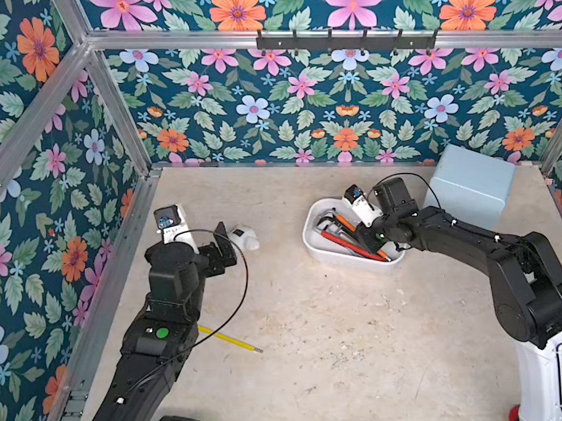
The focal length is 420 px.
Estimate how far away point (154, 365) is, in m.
0.520
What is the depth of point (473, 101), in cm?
111.2
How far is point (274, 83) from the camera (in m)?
1.068
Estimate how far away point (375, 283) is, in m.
0.988
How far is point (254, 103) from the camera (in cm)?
110.9
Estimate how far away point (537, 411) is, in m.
0.633
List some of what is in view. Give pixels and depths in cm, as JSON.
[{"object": "yellow hex key", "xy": [205, 330], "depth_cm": 91.3}, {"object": "small white figurine", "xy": [244, 235], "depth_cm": 102.8}, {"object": "black hook rail", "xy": [304, 39], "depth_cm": 93.4}]
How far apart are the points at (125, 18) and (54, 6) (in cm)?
13.3
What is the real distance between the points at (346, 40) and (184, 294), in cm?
66.0
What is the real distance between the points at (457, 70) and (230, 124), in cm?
60.9
